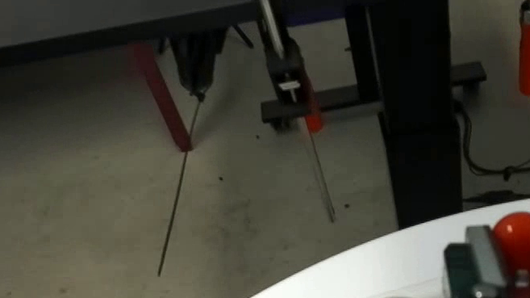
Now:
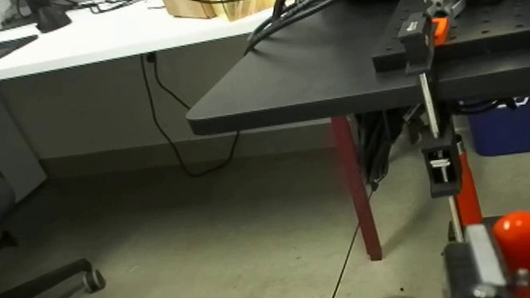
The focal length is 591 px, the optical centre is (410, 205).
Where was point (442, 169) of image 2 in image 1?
[291, 91]
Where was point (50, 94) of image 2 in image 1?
out of view
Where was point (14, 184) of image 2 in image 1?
out of view
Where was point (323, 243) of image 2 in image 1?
[122, 138]
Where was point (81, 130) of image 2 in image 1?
out of view
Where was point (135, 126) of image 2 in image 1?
out of view
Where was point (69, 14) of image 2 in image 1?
out of view
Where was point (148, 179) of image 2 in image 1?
out of view
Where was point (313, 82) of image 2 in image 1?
out of view
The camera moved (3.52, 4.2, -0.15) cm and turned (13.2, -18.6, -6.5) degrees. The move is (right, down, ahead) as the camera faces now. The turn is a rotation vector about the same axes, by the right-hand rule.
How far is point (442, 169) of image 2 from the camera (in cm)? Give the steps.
Same point in image 1: (291, 91)
Lens distortion: small
Corrected for the turn = (291, 91) rotated by (-13.2, 18.6, 6.5) degrees = (491, 228)
Shift in y = 228 - 169 = 59 px
Pixels from centre = 228 - 205 = 23 px
Depth = (focal length * move down - pixels from centre * move ahead) / shift = (591 * 4.2 - 23 * (-0.15)) / 59 = (2482.2 - (-3.45)) / 59 = 2485.65 / 59 = 42.1 cm
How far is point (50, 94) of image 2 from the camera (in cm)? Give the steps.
Same point in image 1: out of view, so can't triangulate
Estimated depth ≈ 232.2 cm
